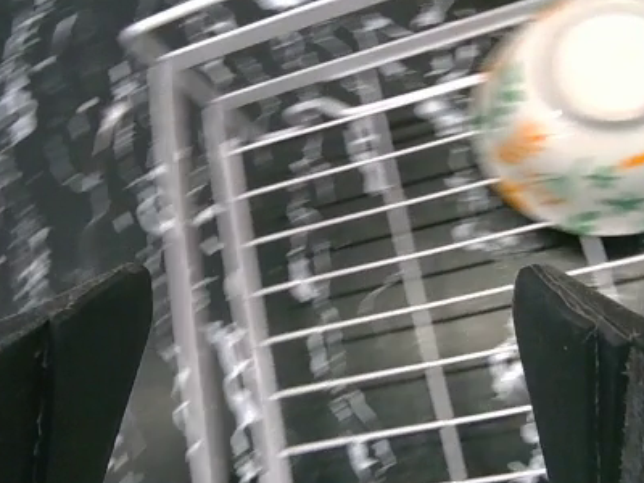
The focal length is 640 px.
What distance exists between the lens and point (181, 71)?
304 millimetres

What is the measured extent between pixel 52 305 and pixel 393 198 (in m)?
0.264

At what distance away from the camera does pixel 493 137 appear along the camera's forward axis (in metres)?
0.277

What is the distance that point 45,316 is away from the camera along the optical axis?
10.8 cm

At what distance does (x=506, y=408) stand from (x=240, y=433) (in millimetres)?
149

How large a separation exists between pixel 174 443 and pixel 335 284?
0.433ft

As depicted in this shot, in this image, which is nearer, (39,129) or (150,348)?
(150,348)

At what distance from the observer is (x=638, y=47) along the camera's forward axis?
0.235 metres

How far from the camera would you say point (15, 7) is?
497mm

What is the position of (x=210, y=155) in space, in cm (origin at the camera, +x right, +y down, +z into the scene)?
(-7.1, -5.6, 40.9)

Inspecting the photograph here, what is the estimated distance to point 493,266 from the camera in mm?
336

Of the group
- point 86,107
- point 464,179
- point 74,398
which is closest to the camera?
point 74,398

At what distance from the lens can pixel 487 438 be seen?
321 millimetres

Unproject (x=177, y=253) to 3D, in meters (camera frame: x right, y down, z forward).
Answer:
(-0.062, 0.005, 0.280)

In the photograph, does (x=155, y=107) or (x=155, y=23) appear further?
(x=155, y=107)

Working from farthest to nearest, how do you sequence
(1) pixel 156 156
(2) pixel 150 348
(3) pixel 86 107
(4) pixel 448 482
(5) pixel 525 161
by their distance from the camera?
(3) pixel 86 107, (1) pixel 156 156, (2) pixel 150 348, (4) pixel 448 482, (5) pixel 525 161

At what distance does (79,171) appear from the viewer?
443mm

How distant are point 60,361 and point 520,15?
13.00 inches

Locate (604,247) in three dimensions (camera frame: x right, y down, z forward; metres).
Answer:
(0.146, 0.003, 0.318)

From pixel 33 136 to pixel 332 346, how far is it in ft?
0.896

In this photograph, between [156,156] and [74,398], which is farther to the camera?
[156,156]

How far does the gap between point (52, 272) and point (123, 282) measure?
0.330 meters

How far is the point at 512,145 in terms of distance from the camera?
10.38 inches
